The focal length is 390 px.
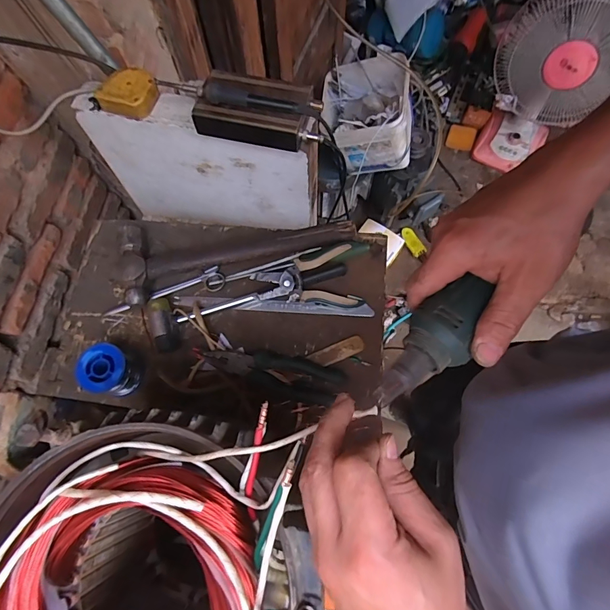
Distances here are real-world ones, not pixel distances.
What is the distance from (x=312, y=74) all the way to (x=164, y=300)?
97.4 centimetres

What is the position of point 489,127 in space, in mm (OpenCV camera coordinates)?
(709, -683, 1483)

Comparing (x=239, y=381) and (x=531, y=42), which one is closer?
(x=239, y=381)

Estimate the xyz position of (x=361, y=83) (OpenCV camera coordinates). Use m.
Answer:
(0.159, -0.623, 1.085)

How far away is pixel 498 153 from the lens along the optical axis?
148.7 cm

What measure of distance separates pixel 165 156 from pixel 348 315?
387mm

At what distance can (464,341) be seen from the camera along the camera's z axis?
25.0cm

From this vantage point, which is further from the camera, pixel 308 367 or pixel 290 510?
pixel 308 367

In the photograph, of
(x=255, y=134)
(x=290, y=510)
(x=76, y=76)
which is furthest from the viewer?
(x=76, y=76)

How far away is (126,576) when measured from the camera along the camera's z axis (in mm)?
388

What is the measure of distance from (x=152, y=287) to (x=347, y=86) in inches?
34.13

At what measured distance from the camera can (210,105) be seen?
50.2 cm

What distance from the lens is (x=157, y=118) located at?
0.551 meters

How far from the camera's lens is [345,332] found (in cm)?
55.9

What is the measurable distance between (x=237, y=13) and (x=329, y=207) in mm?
641

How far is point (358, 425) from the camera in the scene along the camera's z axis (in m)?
0.512

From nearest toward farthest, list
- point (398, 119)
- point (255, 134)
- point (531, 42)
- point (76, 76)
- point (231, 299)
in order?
point (255, 134), point (231, 299), point (76, 76), point (398, 119), point (531, 42)

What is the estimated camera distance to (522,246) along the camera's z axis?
232mm

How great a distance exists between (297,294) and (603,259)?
136.8 cm

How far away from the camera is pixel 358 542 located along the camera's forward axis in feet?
0.622

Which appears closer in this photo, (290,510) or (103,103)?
(290,510)

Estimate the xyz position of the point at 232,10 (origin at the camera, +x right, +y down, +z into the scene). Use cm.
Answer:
(-14.3, -58.5, 76.6)

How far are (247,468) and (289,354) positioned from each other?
0.291m
